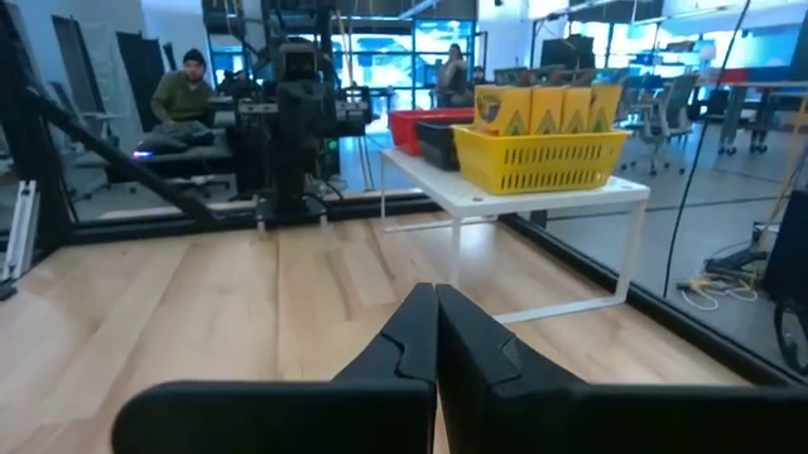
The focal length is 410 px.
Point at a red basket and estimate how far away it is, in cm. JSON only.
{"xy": [405, 119], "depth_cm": 59.1}
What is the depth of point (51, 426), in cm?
30.9
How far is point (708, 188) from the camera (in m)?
3.907
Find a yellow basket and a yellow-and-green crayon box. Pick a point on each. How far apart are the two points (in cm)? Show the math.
Yellow basket: pixel (518, 164), depth ≈ 38.0 cm
Yellow-and-green crayon box: pixel (607, 92), depth ≈ 40.4 cm
Difference across the image ≈ 12.3 cm
Depth difference = 40.4 - 38.0 = 2.4 cm
Distance = √(difference across the image² + depth difference²) = √(12.3² + 2.4²) = 12.5 cm
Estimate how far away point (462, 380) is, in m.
0.072
